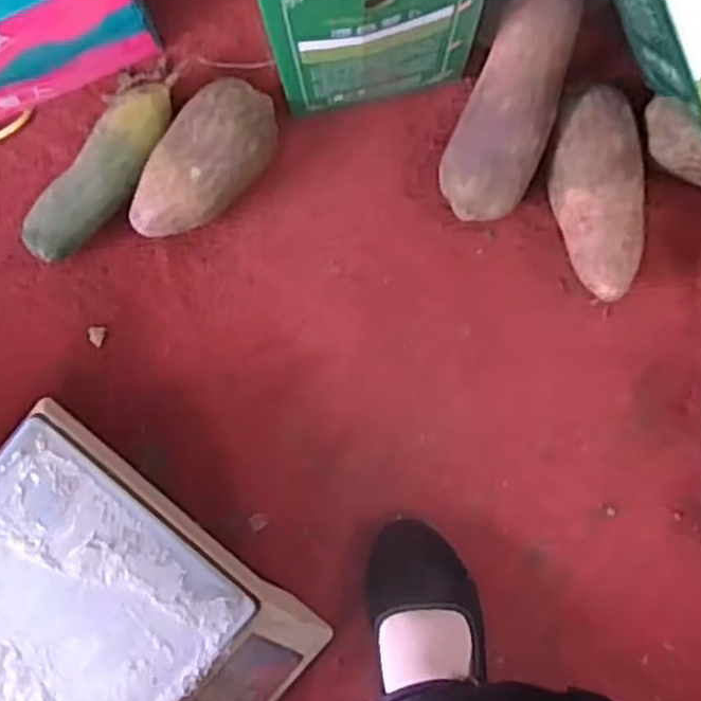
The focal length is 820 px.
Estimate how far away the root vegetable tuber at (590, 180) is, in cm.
63.6
